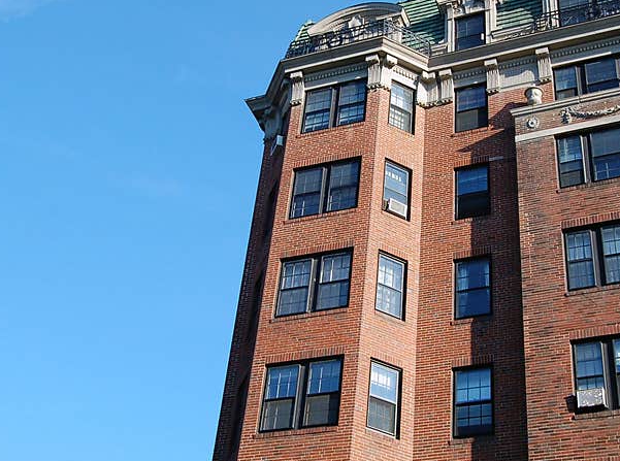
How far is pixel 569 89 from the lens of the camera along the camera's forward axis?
33424 mm

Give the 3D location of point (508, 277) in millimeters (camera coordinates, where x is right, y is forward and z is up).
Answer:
(5589, 29193, -1339)

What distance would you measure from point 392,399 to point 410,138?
31.8 ft

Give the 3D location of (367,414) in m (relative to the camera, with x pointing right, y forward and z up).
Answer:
(1.49, 26.68, -4.72)

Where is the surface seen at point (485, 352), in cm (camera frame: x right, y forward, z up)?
(473, 2795, -328)

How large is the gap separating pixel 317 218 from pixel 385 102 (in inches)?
206

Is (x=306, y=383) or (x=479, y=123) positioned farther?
(x=479, y=123)

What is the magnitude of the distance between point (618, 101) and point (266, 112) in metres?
13.1

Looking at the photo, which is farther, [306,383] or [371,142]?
[371,142]

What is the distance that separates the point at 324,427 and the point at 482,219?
8528 millimetres

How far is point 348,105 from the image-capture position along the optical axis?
1357 inches

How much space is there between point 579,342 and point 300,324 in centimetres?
752

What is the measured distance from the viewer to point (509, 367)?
27.3 meters

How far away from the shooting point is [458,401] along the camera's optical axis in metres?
27.4

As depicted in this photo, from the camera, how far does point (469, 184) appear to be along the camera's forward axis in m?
32.1

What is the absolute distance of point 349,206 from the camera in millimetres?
31181

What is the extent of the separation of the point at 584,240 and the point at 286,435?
962cm

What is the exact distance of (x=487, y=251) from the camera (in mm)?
30085

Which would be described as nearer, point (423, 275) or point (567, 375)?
point (567, 375)

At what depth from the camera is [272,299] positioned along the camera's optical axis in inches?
1169

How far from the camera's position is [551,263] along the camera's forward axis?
91.7 ft
